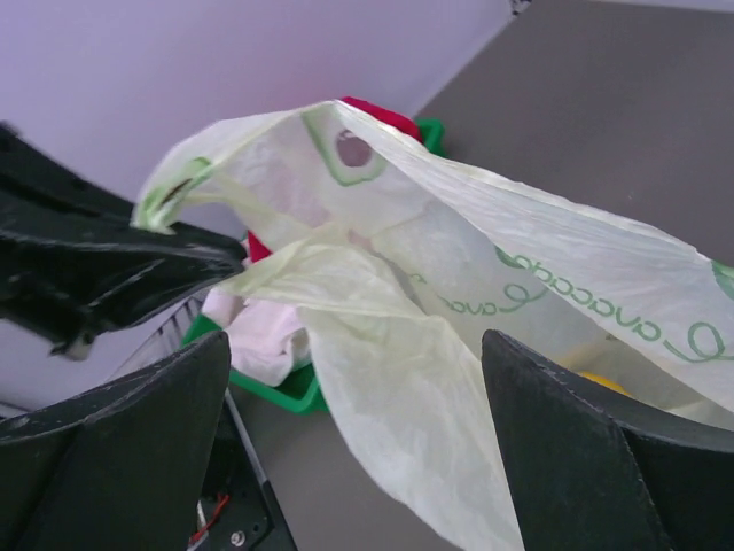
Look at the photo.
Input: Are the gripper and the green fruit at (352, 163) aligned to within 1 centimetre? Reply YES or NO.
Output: NO
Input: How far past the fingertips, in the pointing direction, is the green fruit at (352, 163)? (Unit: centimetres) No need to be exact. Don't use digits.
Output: Fourteen centimetres
